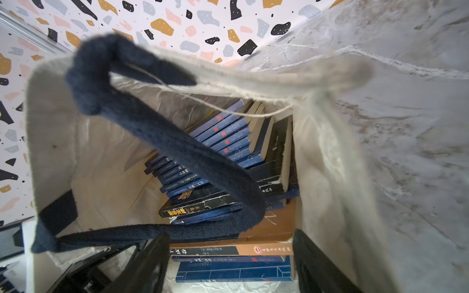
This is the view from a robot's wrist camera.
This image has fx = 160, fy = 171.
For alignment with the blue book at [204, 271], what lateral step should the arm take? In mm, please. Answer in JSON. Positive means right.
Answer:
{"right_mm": -39}
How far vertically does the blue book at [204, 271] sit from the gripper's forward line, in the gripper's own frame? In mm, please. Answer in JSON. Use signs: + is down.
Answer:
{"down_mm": 158}
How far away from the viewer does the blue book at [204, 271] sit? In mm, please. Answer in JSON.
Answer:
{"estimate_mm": 227}
